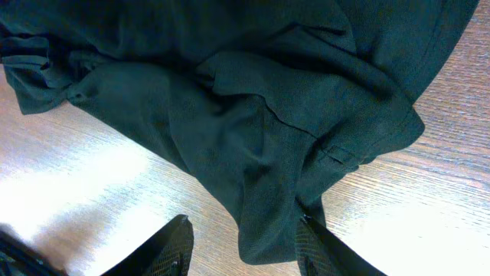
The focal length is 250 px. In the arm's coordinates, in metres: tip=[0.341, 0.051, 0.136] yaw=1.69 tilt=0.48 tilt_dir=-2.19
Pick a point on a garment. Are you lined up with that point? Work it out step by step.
Garment: at (264, 90)
Spot straight below the gripper: (292, 168)
Error right in the picture: about -0.024 m
Error up in the picture: about 0.060 m
Picture right, in the arm's axes = (cos(yaw), sin(yaw)) = (cos(1.69), sin(1.69)) = (-0.119, 0.993)
Picture up, in the arm's axes = (-sin(yaw), cos(yaw)) = (-0.993, -0.119)
Move = error right * picture right + error up * picture up = -0.024 * (-0.119, 0.993) + 0.060 * (-0.993, -0.119) = (-0.057, -0.031) m
Goal = tip + move = (0.341, 0.051) + (-0.057, -0.031) = (0.284, 0.020) m
Length of the move = sqrt((-0.057)^2 + (-0.031)^2) = 0.065 m
Lined up (within 0.02 m)? 0.065 >= 0.02, so no
